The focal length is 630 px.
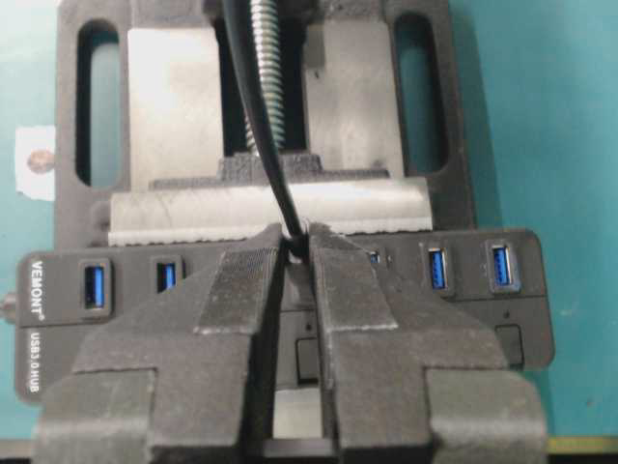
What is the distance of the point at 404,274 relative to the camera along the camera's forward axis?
19.7 cm

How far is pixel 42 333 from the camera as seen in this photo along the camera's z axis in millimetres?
183

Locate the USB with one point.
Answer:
(297, 243)

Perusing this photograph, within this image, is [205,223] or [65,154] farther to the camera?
[65,154]

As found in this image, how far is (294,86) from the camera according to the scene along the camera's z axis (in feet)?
0.83

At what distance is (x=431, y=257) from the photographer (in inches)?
7.88

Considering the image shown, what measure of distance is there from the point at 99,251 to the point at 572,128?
20.1cm

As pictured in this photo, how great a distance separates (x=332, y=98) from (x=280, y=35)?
4.2 cm

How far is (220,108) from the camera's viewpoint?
23.0 centimetres

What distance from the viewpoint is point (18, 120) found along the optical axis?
254 mm

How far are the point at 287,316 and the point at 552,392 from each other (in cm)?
12.4

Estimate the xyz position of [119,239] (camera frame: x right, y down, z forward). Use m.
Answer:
(-0.057, 0.000, 0.192)

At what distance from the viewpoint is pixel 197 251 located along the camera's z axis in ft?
0.63

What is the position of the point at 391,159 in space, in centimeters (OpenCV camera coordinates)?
(3.2, -3.0, 23.0)

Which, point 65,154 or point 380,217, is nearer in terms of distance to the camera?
point 380,217

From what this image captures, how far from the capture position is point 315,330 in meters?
0.19

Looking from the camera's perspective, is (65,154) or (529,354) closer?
(529,354)
